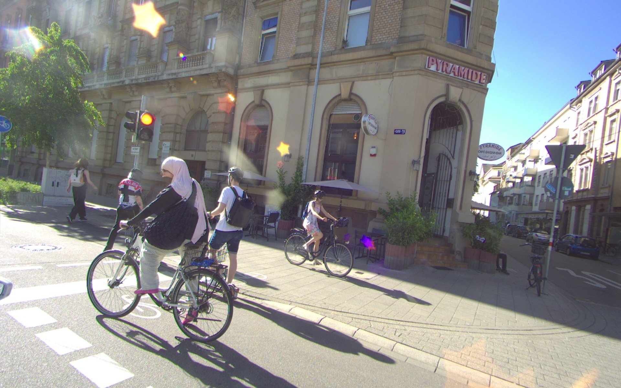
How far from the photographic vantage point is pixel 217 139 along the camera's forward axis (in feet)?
46.5

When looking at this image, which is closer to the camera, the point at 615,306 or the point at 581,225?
the point at 615,306

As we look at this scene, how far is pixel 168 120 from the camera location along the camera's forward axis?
16158mm

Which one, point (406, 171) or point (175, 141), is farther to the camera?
point (175, 141)

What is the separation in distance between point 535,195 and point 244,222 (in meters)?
54.7

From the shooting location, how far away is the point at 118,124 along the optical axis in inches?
766

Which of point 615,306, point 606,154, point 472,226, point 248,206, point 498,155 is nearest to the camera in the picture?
point 248,206

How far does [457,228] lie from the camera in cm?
1040

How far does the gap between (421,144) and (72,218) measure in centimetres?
1054

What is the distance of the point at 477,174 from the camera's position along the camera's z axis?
33.5ft

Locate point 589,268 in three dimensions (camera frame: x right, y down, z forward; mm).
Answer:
(13637, 3093, 15682)

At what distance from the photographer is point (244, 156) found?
45.2 ft

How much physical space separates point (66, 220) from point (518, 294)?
1205cm

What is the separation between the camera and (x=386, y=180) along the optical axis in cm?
1006

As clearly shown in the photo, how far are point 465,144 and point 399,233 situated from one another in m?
4.27

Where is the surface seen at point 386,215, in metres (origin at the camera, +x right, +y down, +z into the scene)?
(2.28, 0.38, 9.79)

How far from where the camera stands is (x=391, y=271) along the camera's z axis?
26.4 feet

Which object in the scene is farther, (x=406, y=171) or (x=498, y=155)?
(x=498, y=155)

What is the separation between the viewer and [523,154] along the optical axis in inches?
2197

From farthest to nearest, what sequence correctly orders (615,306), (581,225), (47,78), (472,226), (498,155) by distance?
1. (581,225)
2. (47,78)
3. (498,155)
4. (472,226)
5. (615,306)

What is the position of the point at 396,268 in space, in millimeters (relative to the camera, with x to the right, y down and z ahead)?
(2152, 1619, 8139)

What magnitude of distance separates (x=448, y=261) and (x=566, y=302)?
299 centimetres

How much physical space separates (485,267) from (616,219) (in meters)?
23.0
